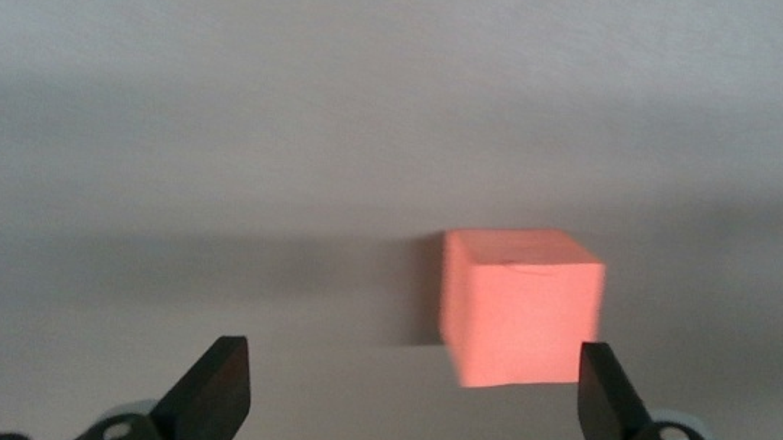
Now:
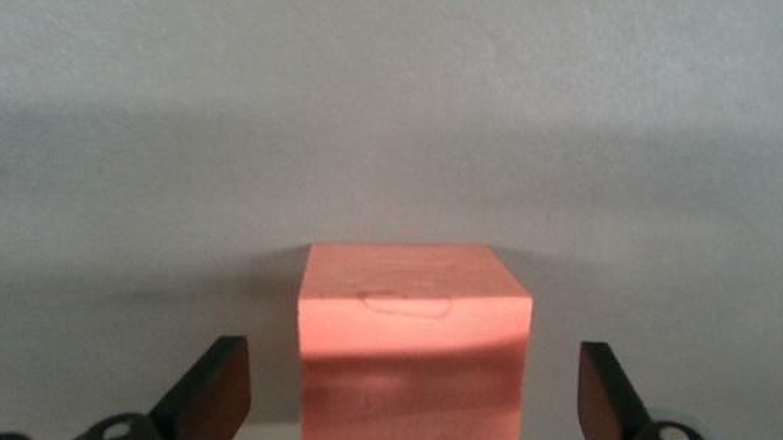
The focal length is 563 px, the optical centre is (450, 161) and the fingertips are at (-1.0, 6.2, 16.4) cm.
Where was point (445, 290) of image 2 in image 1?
[549, 259]
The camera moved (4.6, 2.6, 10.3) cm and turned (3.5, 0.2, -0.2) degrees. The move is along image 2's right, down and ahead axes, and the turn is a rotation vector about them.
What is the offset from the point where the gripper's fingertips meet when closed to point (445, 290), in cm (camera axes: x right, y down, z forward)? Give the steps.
Match in image 1: (549, 259)
Lens distortion: small
With the camera's turn undone = (549, 259) rotated by (-3.5, -0.2, 0.2) degrees = (548, 295)
Disparity in x = 548 - 445 = 103 px
Pixels from centre = 548 - 450 = 98 px
Depth = (focal length × move right - pixels from centre × move ahead) / disparity = (563 × 4.6 - 98 × 10.3) / 103 = (2589.8 - 1009.4) / 103 = 1580.4 / 103 = 15.3 cm
Right of the camera = (x - centre x) × depth / focal length = (445 - 450) × 15.3 / 563 = -0.1 cm
Down from the camera = (y - centre y) × depth / focal length = (290 - 161) × 15.3 / 563 = 3.5 cm
Offset = (right, down, depth) - fingertips = (-0.1, 3.5, 15.3) - (-1.0, 6.2, 16.4) = (0.9, -2.7, -1.1) cm
Would the fingertips close on that exact spot? no
